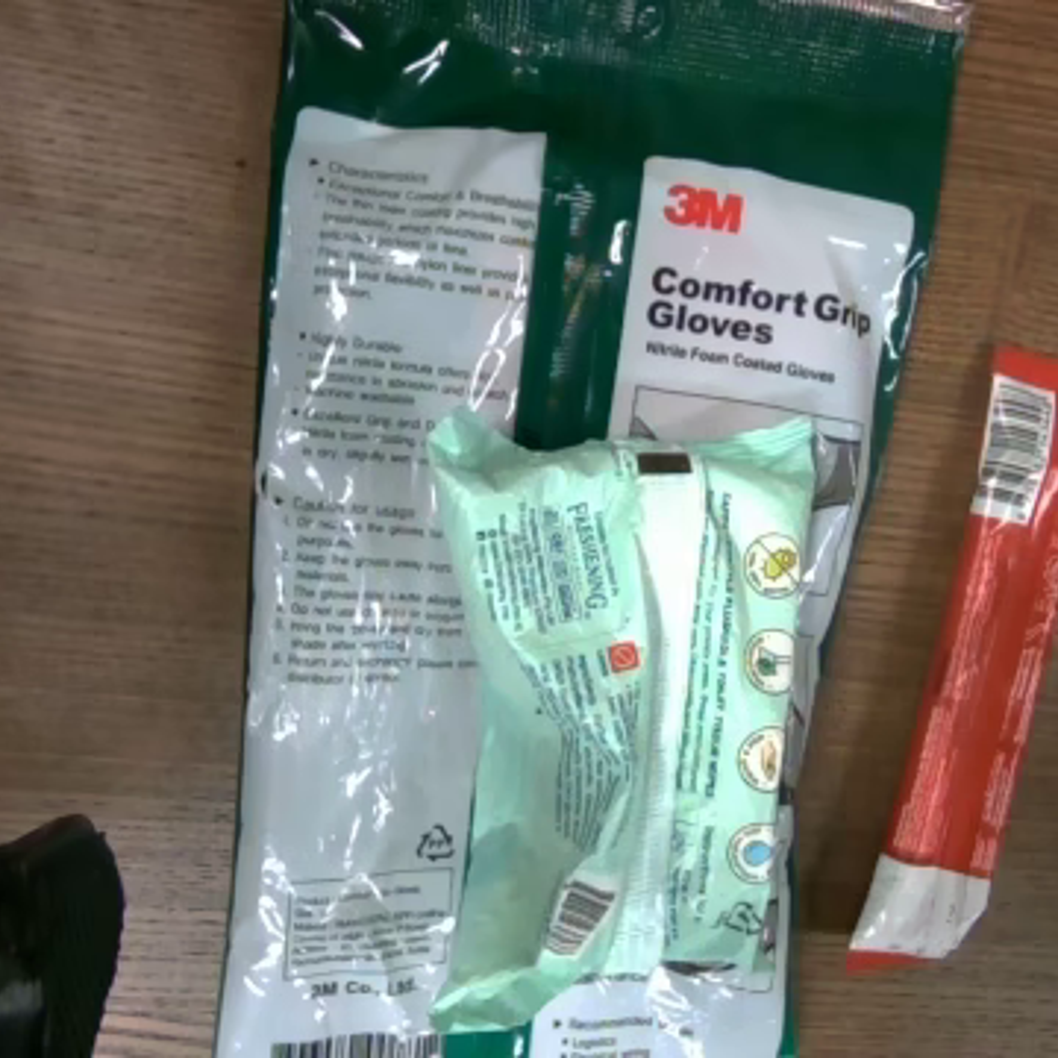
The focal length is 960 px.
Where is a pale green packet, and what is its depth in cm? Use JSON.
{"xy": [621, 539], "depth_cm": 18.0}
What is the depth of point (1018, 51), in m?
0.217
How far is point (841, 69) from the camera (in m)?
0.203
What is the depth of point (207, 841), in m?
0.090
